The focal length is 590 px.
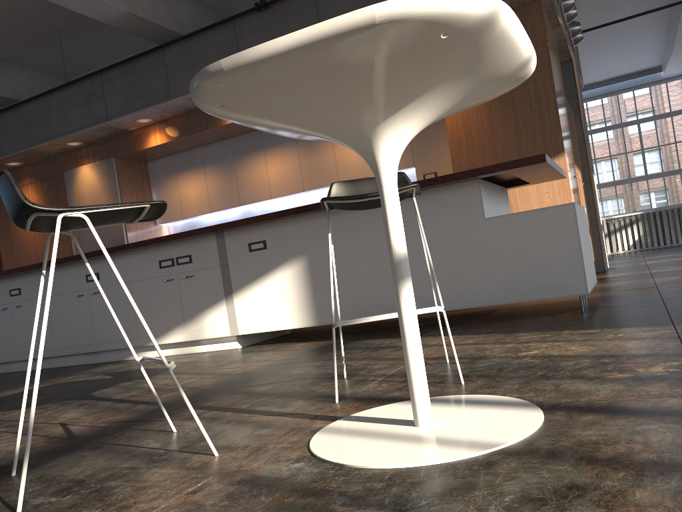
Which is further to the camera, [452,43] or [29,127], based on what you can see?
[29,127]

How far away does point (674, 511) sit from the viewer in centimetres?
90

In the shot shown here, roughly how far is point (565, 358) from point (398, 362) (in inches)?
31.2

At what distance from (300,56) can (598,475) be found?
1.01 metres

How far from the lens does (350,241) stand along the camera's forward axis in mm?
4103

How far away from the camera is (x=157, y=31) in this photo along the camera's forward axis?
6613 millimetres

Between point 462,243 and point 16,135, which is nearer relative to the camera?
point 462,243

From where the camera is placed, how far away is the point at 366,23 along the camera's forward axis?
116 cm

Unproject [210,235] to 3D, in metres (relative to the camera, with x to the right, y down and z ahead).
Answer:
(-1.22, -0.26, 4.60)

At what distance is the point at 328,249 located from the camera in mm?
4180

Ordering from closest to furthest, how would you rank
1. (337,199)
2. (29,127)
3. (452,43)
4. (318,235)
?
(452,43), (337,199), (318,235), (29,127)

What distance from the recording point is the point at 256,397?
239 centimetres

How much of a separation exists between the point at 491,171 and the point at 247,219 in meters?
1.80

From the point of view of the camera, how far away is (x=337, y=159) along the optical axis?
706 cm

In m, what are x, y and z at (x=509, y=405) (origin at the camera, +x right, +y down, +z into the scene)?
(0.40, 0.38, 1.64)

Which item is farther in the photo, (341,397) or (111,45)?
(111,45)

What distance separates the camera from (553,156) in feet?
18.1

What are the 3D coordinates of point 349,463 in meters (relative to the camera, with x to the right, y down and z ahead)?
(-0.04, 0.45, 1.36)

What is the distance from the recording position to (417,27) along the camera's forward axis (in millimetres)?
1172

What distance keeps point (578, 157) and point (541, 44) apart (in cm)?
200

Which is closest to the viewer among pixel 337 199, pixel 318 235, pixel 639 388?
pixel 639 388

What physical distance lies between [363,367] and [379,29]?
1819 mm

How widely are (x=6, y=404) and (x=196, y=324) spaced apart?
60.5 inches
